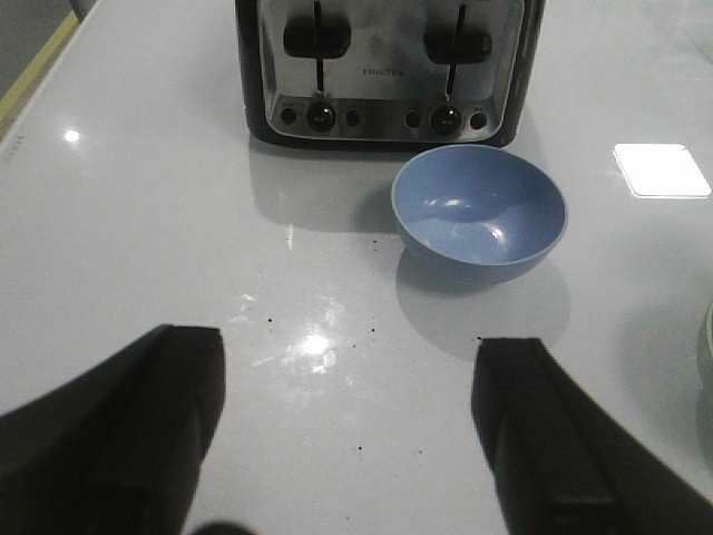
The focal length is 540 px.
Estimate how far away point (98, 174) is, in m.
0.523
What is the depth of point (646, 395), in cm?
37.7
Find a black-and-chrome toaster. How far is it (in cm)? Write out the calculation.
Pixel: (404, 75)
Edges: (242, 75), (528, 75)
Size in pixels = 528 - 242 = 286 px
Physical size: about 25.2 cm
Distance = focal length * physical size / size in pixels = 540 * 25.2 / 286 = 47.6 cm
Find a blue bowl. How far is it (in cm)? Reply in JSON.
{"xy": [481, 214], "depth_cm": 48.0}
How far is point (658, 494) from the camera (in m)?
0.071
